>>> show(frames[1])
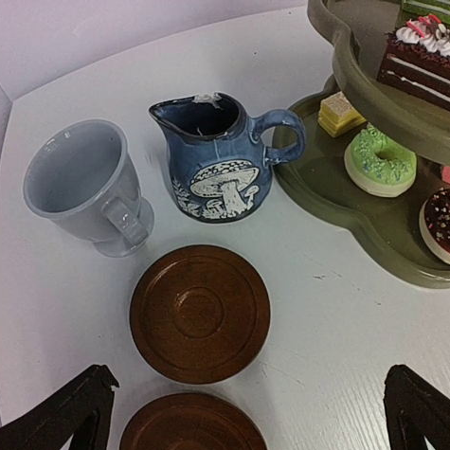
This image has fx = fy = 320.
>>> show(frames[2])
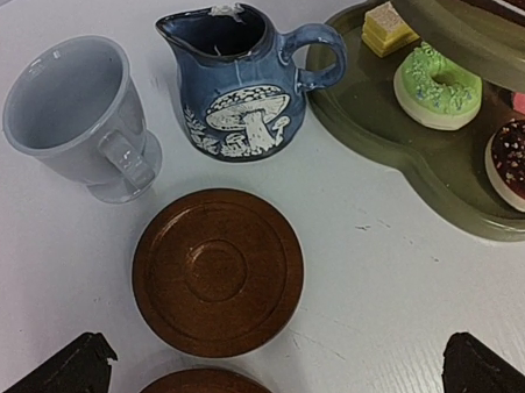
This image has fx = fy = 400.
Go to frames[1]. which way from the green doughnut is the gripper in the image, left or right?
left
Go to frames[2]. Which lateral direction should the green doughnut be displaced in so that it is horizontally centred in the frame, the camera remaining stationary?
left
